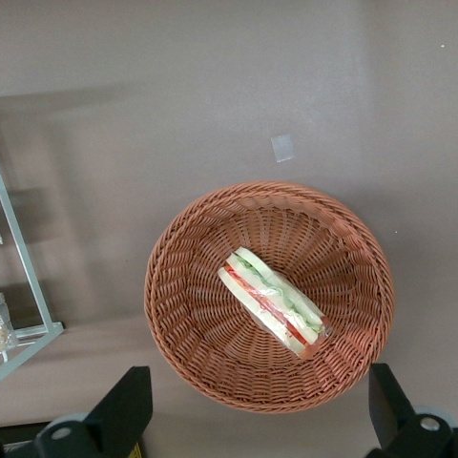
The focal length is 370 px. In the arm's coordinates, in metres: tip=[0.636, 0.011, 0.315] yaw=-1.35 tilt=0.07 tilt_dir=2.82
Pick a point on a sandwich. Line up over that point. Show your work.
Sandwich: pixel (272, 303)
Going straight down, the gripper lands at: (282, 221)
Error right in the picture ≈ -0.008 m
Error up in the picture ≈ -0.074 m
Picture right, in the arm's axes = (cos(yaw), sin(yaw)) = (cos(-1.35), sin(-1.35)) = (0.219, -0.976)
Picture up, in the arm's axes = (-sin(yaw), cos(yaw)) = (0.976, 0.219)
Move = error right × picture right + error up × picture up = -0.008 × (0.219, -0.976) + (-0.074) × (0.976, 0.219) = (-0.074, -0.008) m
New position = tip + move = (0.636, 0.011) + (-0.074, -0.008) = (0.562, 0.003) m
Length of the move = √((-0.074)² + (-0.008)²) = 0.074 m
Lined up before moving (within 0.02 m)? 0.074 ≥ 0.02, so no
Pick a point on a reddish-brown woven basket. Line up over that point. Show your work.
Reddish-brown woven basket: pixel (182, 315)
Going straight down, the gripper lands at: (282, 221)
Error right in the picture ≈ -0.131 m
Error up in the picture ≈ -0.122 m
Picture right, in the arm's axes = (cos(yaw), sin(yaw)) = (cos(-1.35), sin(-1.35)) = (0.219, -0.976)
Picture up, in the arm's axes = (-sin(yaw), cos(yaw)) = (0.976, 0.219)
Move = error right × picture right + error up × picture up = -0.131 × (0.219, -0.976) + (-0.122) × (0.976, 0.219) = (-0.148, 0.101) m
New position = tip + move = (0.636, 0.011) + (-0.148, 0.101) = (0.488, 0.112) m
Length of the move = √((-0.148)² + 0.101²) = 0.179 m
Lined up before moving (within 0.02 m)? 0.179 ≥ 0.02, so no
